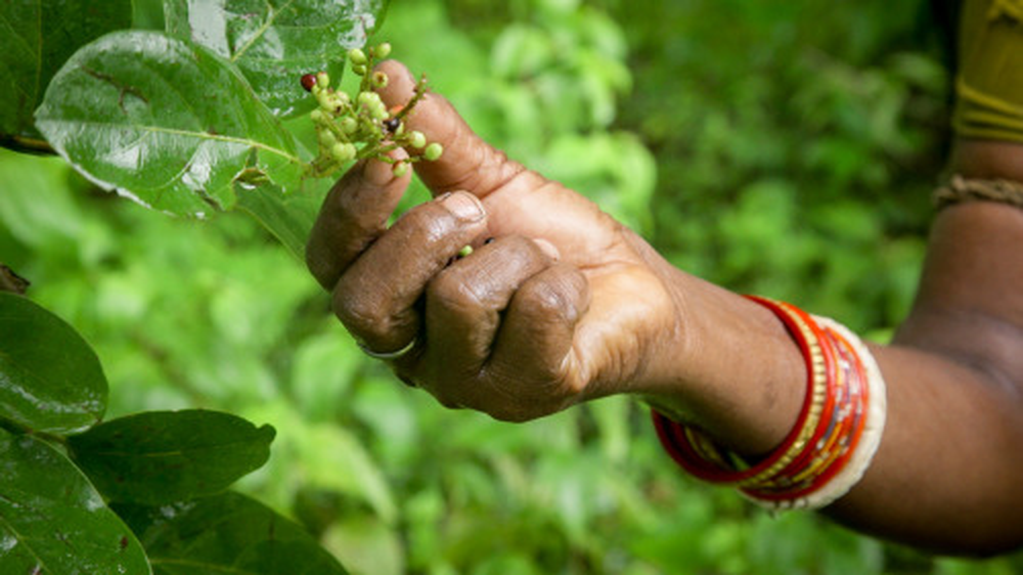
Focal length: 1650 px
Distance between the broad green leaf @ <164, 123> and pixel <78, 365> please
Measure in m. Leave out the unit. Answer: 0.078
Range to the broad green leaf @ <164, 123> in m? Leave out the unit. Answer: 0.474
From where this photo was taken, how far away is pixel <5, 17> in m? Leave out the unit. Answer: 0.481
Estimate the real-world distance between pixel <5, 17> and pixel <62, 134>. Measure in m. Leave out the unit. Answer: 0.054
